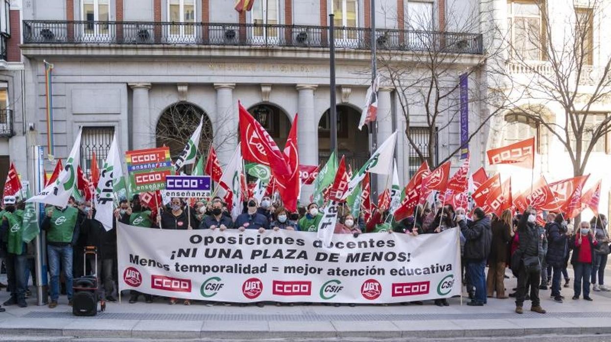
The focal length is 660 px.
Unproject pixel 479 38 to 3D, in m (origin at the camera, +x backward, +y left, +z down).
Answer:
(-27.45, -7.24, -5.50)

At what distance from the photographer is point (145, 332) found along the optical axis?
960cm

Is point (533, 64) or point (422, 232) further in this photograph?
point (533, 64)

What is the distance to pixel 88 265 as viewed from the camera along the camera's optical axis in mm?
12852

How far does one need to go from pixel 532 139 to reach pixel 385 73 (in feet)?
45.6

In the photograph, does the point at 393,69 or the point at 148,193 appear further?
the point at 393,69

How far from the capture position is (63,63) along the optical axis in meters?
25.4

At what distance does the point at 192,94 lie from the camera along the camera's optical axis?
87.6 ft

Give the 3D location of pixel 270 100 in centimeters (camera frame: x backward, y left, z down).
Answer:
(-2716, 144, -292)

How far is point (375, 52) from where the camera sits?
19.5 m

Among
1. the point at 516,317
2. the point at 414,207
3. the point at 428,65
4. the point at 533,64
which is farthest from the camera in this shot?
the point at 533,64

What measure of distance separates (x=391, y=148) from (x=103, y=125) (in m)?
16.1

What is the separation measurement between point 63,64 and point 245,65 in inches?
277

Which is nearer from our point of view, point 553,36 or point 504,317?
point 504,317

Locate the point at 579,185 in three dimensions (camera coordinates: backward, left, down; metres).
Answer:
(-13.75, -5.72, 0.31)

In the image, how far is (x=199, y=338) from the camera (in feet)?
31.4

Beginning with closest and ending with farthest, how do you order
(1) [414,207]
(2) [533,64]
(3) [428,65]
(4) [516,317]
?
(4) [516,317] → (1) [414,207] → (3) [428,65] → (2) [533,64]

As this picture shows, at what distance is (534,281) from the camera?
11.7m

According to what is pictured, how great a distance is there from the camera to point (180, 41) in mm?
26031

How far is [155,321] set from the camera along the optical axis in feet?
33.7

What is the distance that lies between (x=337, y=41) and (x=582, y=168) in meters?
11.9

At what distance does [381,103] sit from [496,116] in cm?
473

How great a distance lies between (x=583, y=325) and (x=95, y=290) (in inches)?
309
